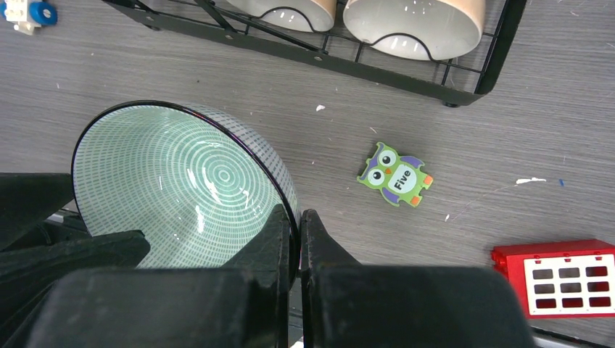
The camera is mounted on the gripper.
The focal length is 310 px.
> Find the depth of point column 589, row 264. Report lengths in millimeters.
286
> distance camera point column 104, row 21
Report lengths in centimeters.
41
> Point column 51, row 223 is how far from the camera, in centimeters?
43
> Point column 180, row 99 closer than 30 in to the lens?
Yes.
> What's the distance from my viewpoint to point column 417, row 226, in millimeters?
346
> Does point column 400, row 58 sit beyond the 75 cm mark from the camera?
No.
